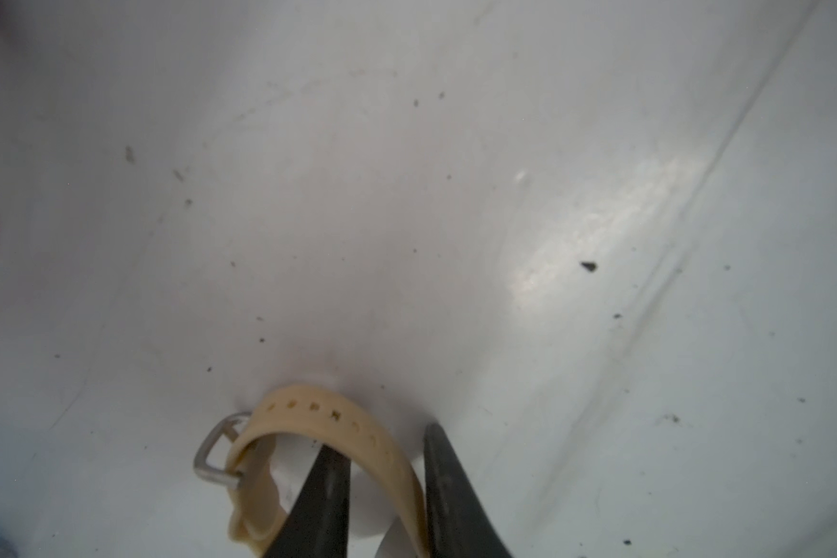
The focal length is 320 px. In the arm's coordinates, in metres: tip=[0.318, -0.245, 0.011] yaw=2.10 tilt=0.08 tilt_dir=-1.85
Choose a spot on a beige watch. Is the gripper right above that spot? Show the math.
Beige watch: pixel (319, 407)
Spot straight below the gripper: (397, 446)
Error right in the image ≈ -0.019 m
Error up in the image ≈ 0.019 m
Image right, in the arm's axes = (cos(yaw), sin(yaw)) = (cos(2.10), sin(2.10)) = (-0.505, 0.863)
Image up, in the arm's axes = (-sin(yaw), cos(yaw)) = (-0.863, -0.505)
Move = error right × image right + error up × image up = -0.019 × (-0.505, 0.863) + 0.019 × (-0.863, -0.505) = (-0.007, -0.026) m
Goal = tip + move = (0.318, -0.245) + (-0.007, -0.026) = (0.311, -0.271) m
Length of the move = √((-0.007)² + (-0.026)²) = 0.027 m
Lined up (within 0.02 m)? 0.027 ≥ 0.02, so no
